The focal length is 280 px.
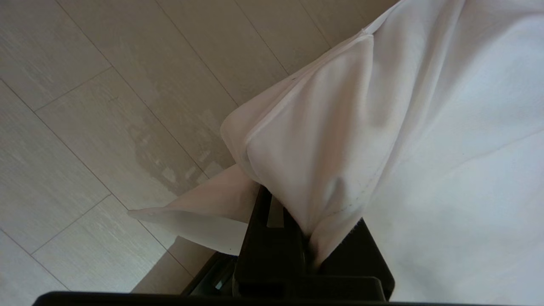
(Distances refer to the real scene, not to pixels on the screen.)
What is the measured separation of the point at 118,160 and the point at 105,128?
0.084m

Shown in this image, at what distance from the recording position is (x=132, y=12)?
2.256 feet

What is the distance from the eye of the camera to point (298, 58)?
85.7 centimetres

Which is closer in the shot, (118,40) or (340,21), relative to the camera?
(118,40)

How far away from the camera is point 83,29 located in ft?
2.131

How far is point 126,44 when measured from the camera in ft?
2.234

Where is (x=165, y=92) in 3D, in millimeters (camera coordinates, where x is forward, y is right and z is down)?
(711, -276, -172)

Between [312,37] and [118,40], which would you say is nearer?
[118,40]

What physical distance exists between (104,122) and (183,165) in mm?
212

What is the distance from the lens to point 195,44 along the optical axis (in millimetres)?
742

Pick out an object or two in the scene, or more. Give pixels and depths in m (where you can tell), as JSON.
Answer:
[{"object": "duvet", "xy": [340, 140]}, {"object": "pale plank floor", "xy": [84, 127], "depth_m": 0.649}]

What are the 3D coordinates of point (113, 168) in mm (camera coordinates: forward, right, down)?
(668, -386, 24)

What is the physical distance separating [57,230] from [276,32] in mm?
770

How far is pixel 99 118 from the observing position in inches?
25.95

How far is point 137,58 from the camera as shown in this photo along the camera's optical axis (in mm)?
689

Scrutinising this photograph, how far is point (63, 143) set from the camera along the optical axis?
634 mm

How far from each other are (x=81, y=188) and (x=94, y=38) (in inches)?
14.14

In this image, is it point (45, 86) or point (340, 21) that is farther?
point (340, 21)
